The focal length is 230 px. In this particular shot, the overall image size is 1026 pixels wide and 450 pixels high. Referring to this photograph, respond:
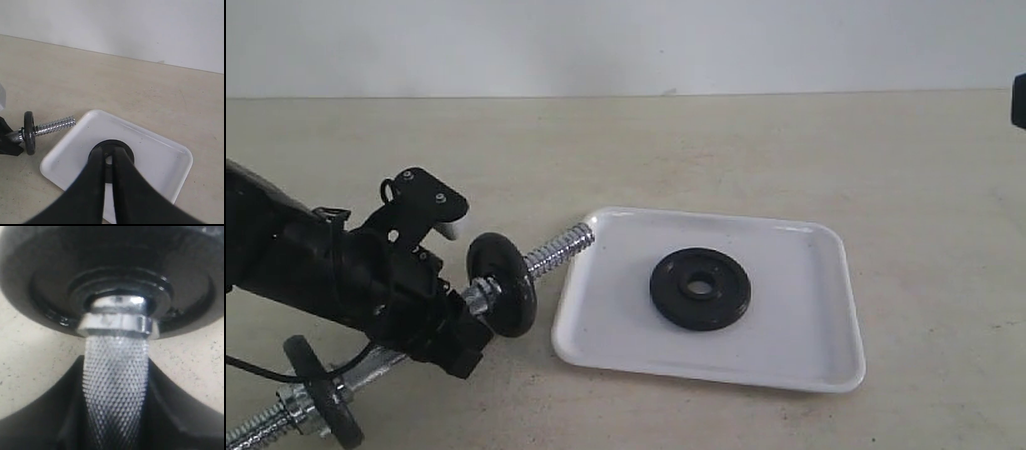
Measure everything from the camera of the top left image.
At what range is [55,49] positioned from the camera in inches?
32.21

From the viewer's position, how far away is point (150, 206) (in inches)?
2.68

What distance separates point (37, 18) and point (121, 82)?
1.315ft

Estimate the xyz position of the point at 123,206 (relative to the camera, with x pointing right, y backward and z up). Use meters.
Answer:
(0.003, -0.069, -0.028)

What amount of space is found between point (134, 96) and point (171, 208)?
540mm

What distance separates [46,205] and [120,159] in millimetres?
379

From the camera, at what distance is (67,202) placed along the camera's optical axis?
71 mm

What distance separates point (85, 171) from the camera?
0.093m

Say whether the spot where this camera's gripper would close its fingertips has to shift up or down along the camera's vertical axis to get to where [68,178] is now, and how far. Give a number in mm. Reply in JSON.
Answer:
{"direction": "down", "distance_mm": 101}

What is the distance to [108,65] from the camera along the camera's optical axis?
714 millimetres

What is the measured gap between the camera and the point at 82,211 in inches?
2.59

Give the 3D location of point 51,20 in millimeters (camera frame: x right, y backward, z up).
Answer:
(-202, -764, 307)

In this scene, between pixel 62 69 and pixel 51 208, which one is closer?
pixel 51 208

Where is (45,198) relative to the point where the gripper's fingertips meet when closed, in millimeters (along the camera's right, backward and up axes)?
(-123, -315, -132)

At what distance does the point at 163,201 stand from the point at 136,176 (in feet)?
0.060

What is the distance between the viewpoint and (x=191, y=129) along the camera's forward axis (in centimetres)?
50.8

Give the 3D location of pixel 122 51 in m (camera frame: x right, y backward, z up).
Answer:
(0.033, -0.721, 0.190)

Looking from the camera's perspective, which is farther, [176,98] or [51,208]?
[176,98]

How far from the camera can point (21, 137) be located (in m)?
0.436

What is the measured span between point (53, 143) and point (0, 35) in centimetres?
66.4

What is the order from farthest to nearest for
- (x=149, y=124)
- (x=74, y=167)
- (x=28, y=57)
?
1. (x=28, y=57)
2. (x=149, y=124)
3. (x=74, y=167)

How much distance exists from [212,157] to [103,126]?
0.775ft

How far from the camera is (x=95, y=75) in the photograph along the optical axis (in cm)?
68.6

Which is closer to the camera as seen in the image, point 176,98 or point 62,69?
point 176,98

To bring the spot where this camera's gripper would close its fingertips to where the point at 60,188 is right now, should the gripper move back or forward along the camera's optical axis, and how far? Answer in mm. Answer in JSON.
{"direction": "forward", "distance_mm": 325}

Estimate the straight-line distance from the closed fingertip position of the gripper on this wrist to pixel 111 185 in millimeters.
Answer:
336

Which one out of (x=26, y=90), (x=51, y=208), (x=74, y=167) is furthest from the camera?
(x=26, y=90)
